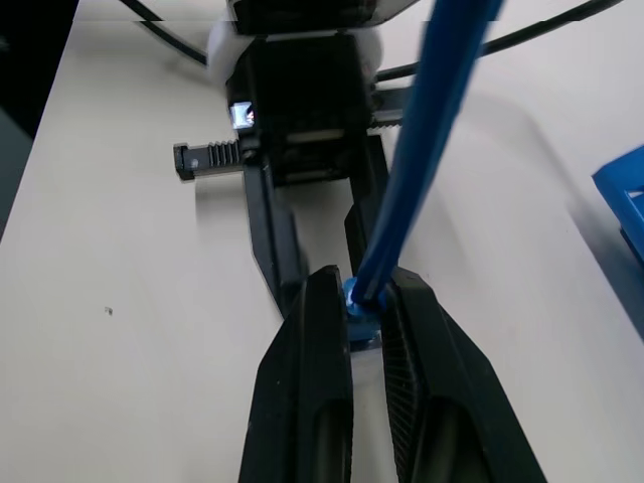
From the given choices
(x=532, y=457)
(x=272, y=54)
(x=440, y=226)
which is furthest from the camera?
(x=440, y=226)

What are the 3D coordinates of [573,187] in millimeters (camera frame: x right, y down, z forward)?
(124, -26, 190)

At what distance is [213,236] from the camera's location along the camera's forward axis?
163mm

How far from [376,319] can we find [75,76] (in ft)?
0.690

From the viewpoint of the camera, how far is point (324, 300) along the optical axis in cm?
7.7

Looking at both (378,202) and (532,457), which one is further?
(378,202)

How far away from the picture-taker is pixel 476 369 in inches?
2.55

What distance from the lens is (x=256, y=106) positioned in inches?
4.81

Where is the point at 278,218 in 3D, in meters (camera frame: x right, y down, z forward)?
(-0.012, -0.007, 0.126)

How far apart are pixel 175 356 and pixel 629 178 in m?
0.182

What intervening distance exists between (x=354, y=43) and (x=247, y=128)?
0.044m

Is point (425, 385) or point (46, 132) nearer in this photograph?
point (425, 385)

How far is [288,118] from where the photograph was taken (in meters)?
0.122

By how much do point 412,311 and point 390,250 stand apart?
1.3 centimetres

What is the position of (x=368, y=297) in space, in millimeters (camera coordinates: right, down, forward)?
(11, 12, 82)

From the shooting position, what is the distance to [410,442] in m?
0.065

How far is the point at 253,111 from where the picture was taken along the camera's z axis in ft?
0.407

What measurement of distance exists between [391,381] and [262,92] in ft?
0.302

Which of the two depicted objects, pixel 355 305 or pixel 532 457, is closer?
pixel 532 457

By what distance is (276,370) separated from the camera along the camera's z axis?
66 mm

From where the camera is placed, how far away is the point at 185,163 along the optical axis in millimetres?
150

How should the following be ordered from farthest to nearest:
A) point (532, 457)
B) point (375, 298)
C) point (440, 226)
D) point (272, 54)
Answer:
point (440, 226)
point (272, 54)
point (375, 298)
point (532, 457)

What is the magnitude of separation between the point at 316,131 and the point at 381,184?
0.093ft
